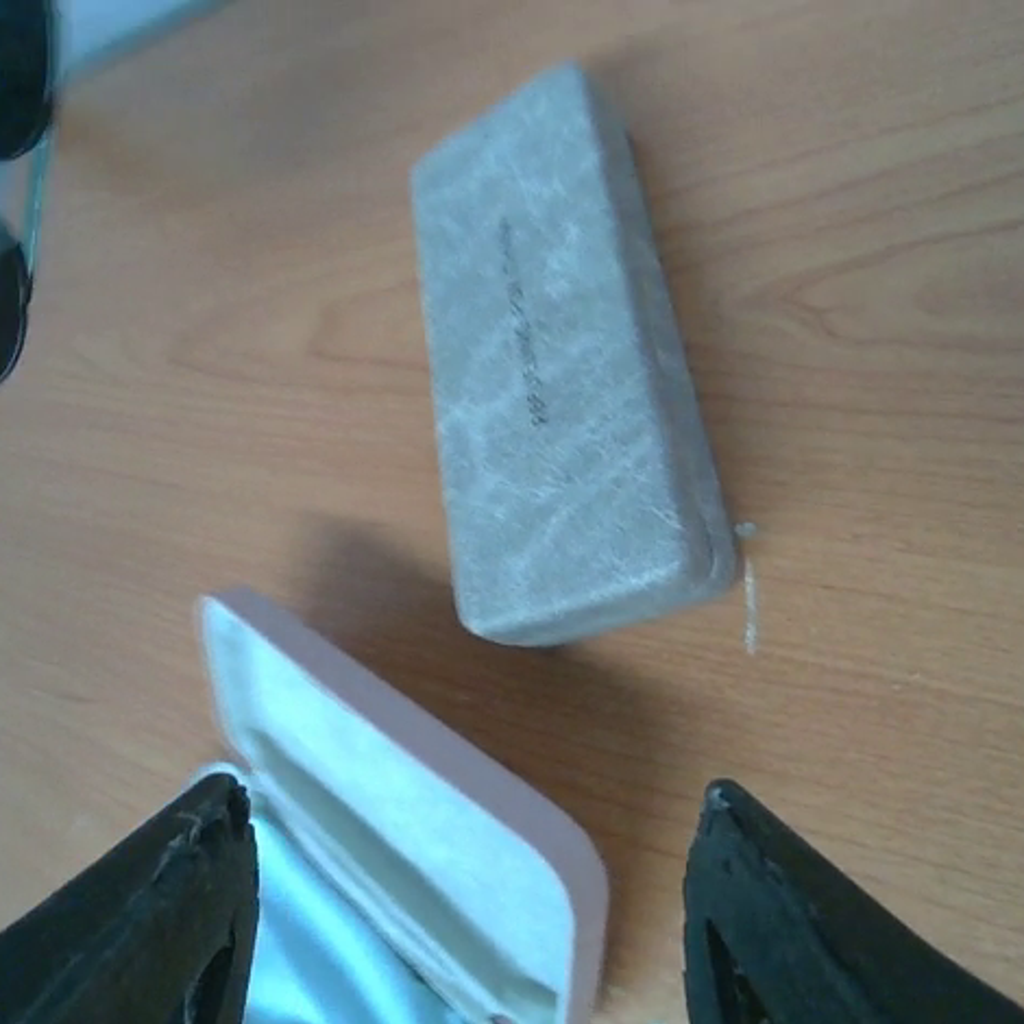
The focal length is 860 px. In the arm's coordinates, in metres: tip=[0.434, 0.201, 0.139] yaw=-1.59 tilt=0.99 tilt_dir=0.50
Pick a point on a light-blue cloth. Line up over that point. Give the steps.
Light-blue cloth: pixel (332, 985)
Spot straight below the gripper: (819, 809)
Gap right in the image ≈ -0.136 m
Gap up in the image ≈ -0.049 m
Image right, in the arm's axes = (cos(yaw), sin(yaw)) = (cos(-1.59), sin(-1.59)) = (-0.019, -1.000)
Image up, in the arm's axes = (-sin(yaw), cos(yaw)) = (1.000, -0.019)
Move = gap right * image right + gap up * image up = -0.136 * (-0.019, -1.000) + (-0.049) * (1.000, -0.019) = (-0.046, 0.137) m
Goal = tip + move = (0.434, 0.201) + (-0.046, 0.137) = (0.388, 0.338) m
Distance to move = sqrt((-0.046)^2 + 0.137^2) = 0.145 m
Lined up before moving (within 0.02 m)? 0.145 >= 0.02, so no
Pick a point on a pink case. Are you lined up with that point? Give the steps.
Pink case: pixel (476, 876)
Spot straight below the gripper: (819, 809)
Gap right in the image ≈ -0.088 m
Gap up in the image ≈ -0.017 m
Image right, in the arm's axes = (cos(yaw), sin(yaw)) = (cos(-1.59), sin(-1.59)) = (-0.019, -1.000)
Image up, in the arm's axes = (-sin(yaw), cos(yaw)) = (1.000, -0.019)
Move = gap right * image right + gap up * image up = -0.088 * (-0.019, -1.000) + (-0.017) * (1.000, -0.019) = (-0.015, 0.088) m
Goal = tip + move = (0.434, 0.201) + (-0.015, 0.088) = (0.419, 0.289) m
Distance to move = sqrt((-0.015)^2 + 0.088^2) = 0.089 m
Lined up (within 0.02 m)? 0.089 >= 0.02, so no
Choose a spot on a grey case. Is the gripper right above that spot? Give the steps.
Grey case: pixel (578, 469)
Spot straight below the gripper: (819, 809)
Gap right in the image ≈ -0.037 m
Gap up in the image ≈ 0.079 m
Image right, in the arm's axes = (cos(yaw), sin(yaw)) = (cos(-1.59), sin(-1.59)) = (-0.019, -1.000)
Image up, in the arm's axes = (-sin(yaw), cos(yaw)) = (1.000, -0.019)
Move = gap right * image right + gap up * image up = -0.037 * (-0.019, -1.000) + 0.079 * (1.000, -0.019) = (0.080, 0.035) m
Goal = tip + move = (0.434, 0.201) + (0.080, 0.035) = (0.514, 0.236) m
Distance to move = sqrt(0.080^2 + 0.035^2) = 0.087 m
Lined up (within 0.02 m)? 0.087 >= 0.02, so no
